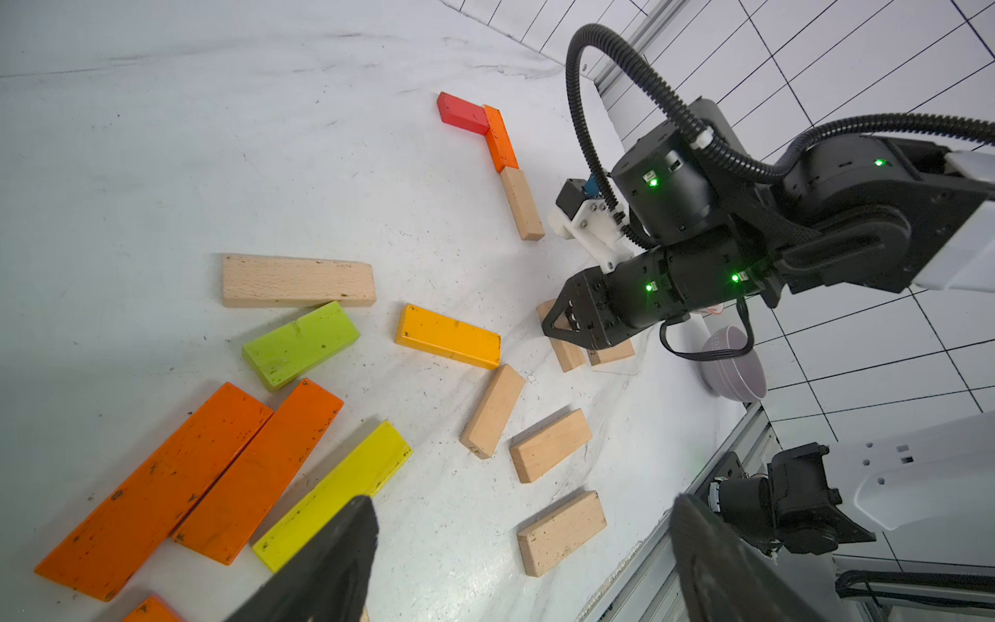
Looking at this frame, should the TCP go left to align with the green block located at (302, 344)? Yes
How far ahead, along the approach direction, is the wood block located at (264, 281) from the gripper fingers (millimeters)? Approximately 145 millimetres
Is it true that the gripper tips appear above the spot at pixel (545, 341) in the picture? No
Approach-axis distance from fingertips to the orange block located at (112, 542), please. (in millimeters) Approximately 31 millimetres
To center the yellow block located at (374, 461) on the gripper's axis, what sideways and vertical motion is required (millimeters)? Left 90 millimetres / down 93 millimetres
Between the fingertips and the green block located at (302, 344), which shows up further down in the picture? The fingertips
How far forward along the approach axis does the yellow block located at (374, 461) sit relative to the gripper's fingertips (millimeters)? Approximately 98 millimetres
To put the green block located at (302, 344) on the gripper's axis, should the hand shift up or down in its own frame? Down
